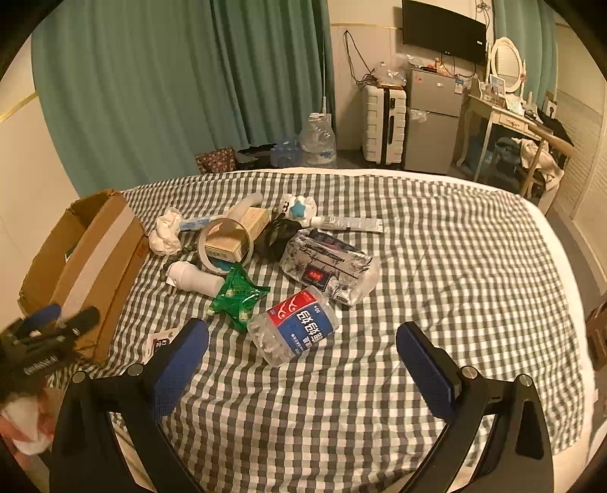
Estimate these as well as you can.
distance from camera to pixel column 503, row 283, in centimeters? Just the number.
25.6
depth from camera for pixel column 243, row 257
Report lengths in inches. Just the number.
13.1
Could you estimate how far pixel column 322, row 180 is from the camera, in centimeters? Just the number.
42.4
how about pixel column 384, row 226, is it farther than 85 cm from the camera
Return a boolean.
false
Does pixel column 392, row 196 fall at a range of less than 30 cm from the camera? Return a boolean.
false
